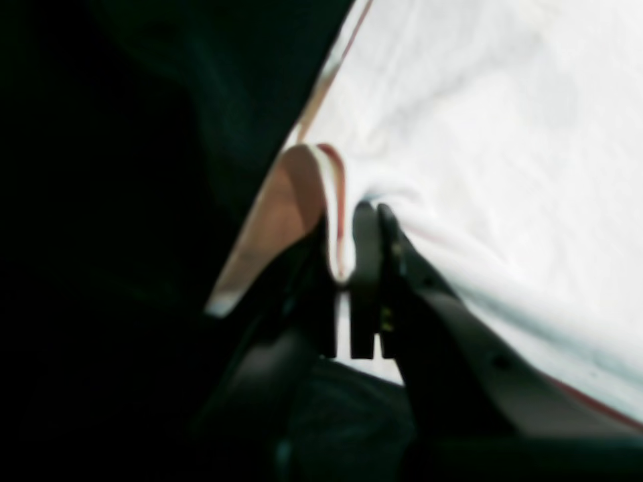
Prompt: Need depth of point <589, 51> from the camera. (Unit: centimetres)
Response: I'd say 22.4 centimetres.

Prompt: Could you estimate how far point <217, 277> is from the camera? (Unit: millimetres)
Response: Estimated at 145 millimetres.

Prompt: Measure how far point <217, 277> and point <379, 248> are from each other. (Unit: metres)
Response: Somewhere around 0.072 metres.

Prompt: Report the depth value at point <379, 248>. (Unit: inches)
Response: It's 4.0 inches away.

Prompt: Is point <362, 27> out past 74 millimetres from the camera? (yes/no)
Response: yes

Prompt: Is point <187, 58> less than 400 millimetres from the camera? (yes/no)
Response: yes

